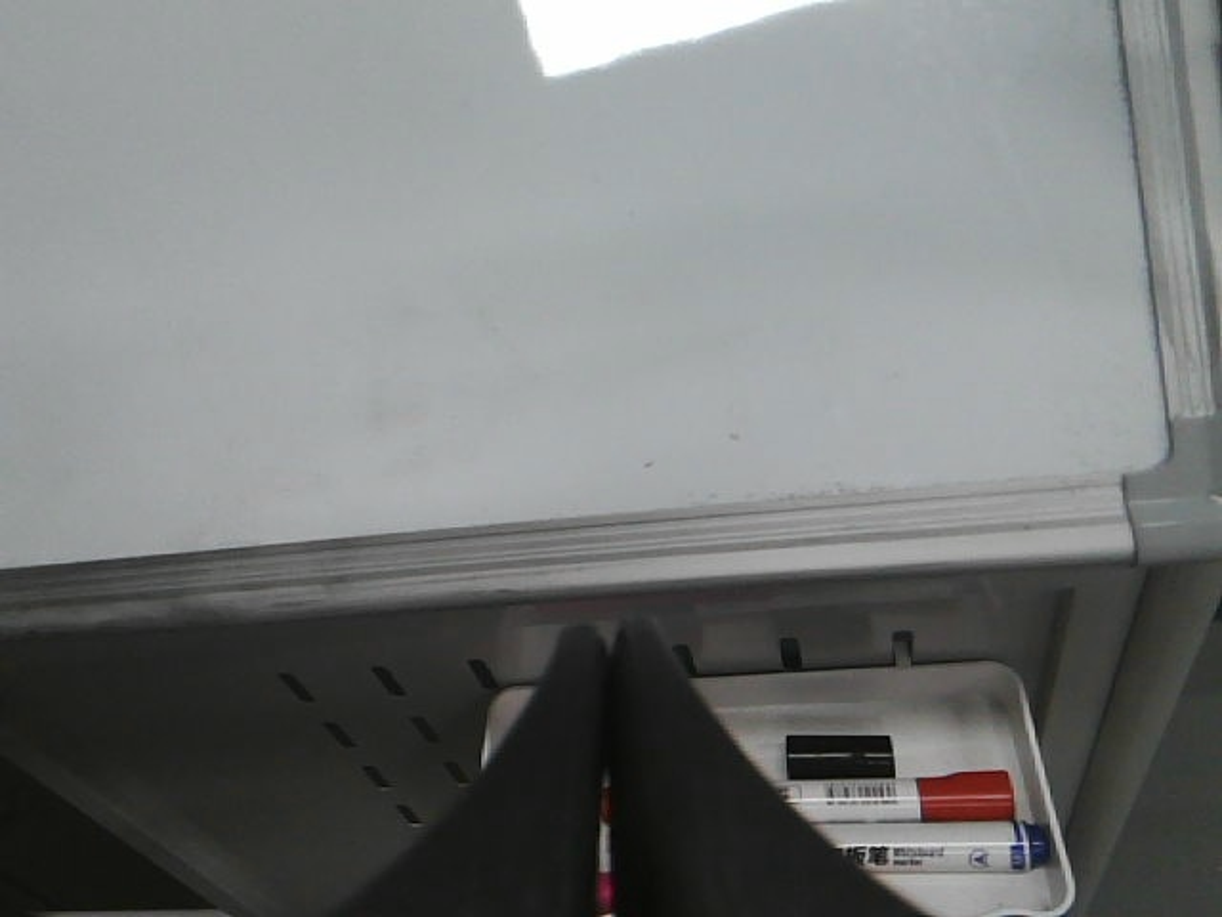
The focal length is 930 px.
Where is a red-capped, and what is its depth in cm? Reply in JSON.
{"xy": [974, 793], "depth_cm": 32.3}
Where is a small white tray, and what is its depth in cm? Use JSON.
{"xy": [961, 715], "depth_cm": 34.7}
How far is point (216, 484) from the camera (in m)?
0.251
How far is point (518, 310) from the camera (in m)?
0.237
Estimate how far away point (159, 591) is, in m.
0.249
